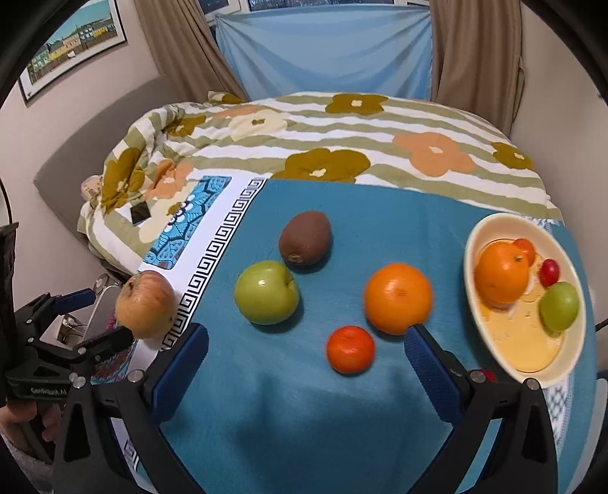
the green apple at x=266, y=295 grip opening (centimetres):
5.2
the orange at x=398, y=297 observed depth (centimetres):
16.0
depth to the green apple at x=266, y=295 (centimetres):
17.6
